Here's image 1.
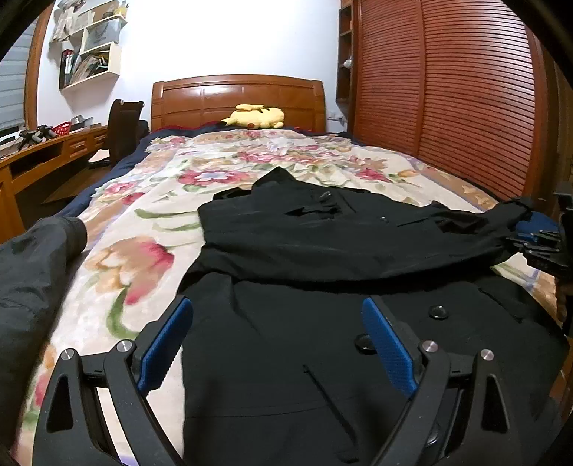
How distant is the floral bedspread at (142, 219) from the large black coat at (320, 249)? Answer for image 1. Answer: Just about 32.5 cm.
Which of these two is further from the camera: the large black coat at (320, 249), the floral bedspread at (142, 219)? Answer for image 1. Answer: My answer is the floral bedspread.
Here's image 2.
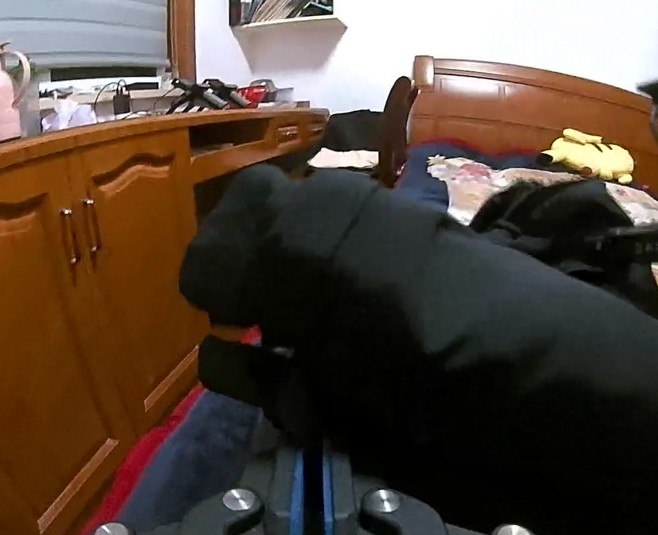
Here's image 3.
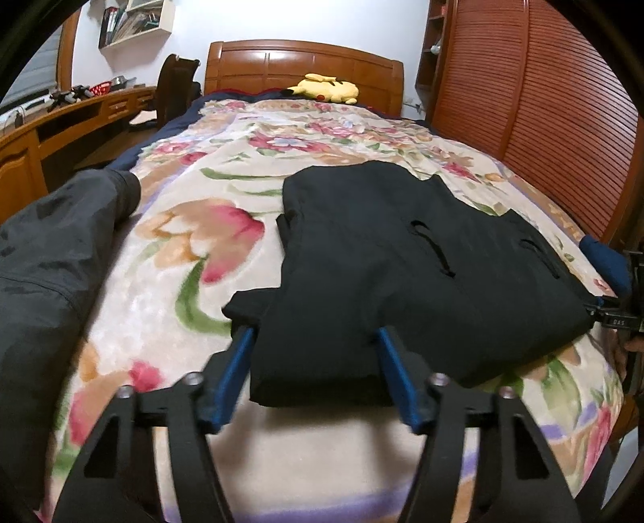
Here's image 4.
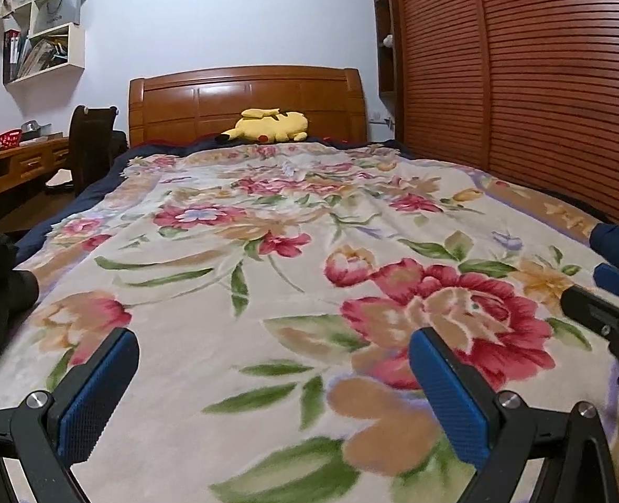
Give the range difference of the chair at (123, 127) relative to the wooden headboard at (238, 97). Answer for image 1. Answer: -60.5 cm, approximately.
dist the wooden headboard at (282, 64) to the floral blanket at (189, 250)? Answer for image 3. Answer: My estimate is 166.7 cm.
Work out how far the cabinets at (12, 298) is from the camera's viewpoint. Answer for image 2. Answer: Estimated at 47.4 cm.
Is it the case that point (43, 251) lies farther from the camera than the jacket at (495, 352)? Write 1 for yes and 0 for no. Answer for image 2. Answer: 1
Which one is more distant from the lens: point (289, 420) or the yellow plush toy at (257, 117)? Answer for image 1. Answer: The more distant is the yellow plush toy at (257, 117).
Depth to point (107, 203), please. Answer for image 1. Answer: 44.2 cm.
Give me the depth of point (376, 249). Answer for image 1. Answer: Approximately 28.5 cm.
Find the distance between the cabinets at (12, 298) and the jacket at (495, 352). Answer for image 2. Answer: Roughly 63.1 cm.
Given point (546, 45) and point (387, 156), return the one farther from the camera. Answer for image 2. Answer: Point (546, 45) lies farther out.
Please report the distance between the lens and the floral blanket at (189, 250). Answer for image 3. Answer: It's about 21.7 cm away.
